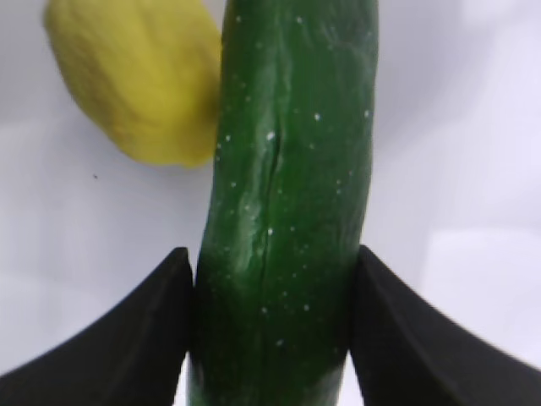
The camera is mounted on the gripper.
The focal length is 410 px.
I need the actual distance from the lemon at 144,79 to the cucumber at 287,203, not the on-screen one.
(a) 6.0 cm (b) 2.9 cm
(a) 6.0 cm
Checking: how far is the cucumber at 287,203 from my camera right now?
(a) 2.5 cm (b) 9.2 cm (c) 5.9 cm (d) 3.8 cm
(b) 9.2 cm
What's the distance between point 354,248 and point 199,79?
(a) 3.5 cm (b) 6.6 cm
(b) 6.6 cm
